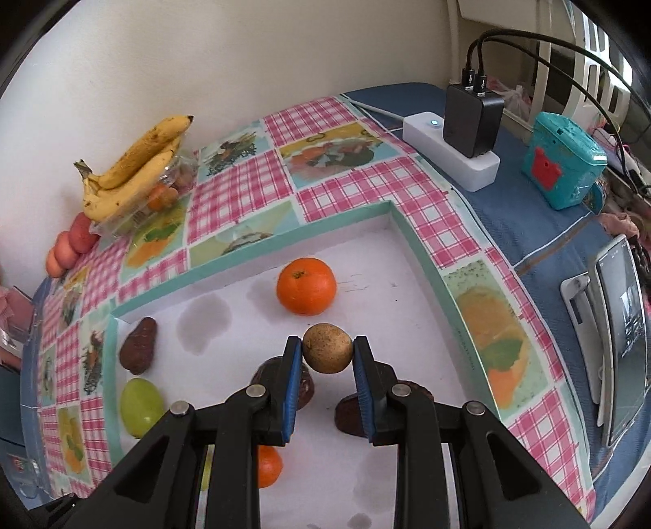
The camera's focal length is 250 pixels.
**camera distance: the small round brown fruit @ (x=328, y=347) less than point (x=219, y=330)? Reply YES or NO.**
YES.

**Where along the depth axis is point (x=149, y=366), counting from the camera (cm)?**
17.7 centimeters.

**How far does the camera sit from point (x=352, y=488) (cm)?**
11.2 centimeters.

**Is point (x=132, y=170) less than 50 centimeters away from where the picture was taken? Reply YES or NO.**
YES.

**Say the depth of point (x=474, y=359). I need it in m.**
0.113 meters.

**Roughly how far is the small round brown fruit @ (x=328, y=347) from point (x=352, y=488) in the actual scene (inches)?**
3.9 inches.

